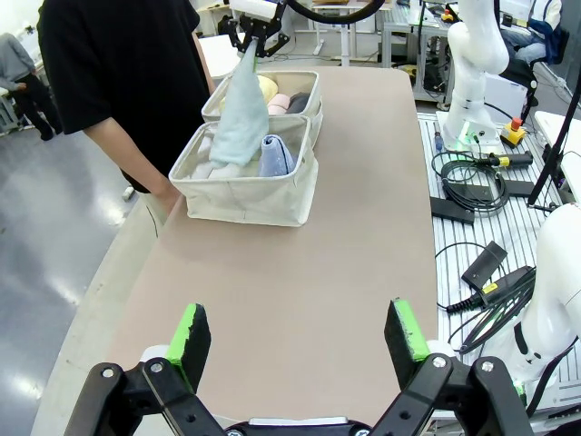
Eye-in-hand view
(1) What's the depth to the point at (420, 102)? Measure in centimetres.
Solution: 261.3 cm
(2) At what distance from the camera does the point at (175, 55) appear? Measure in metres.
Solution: 0.734 m
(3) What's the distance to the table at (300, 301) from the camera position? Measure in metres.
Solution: 0.580 m
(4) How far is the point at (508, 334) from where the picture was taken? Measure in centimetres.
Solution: 47.5 cm
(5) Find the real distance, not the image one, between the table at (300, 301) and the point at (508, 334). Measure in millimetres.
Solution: 396 mm
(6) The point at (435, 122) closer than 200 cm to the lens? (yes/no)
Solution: Yes
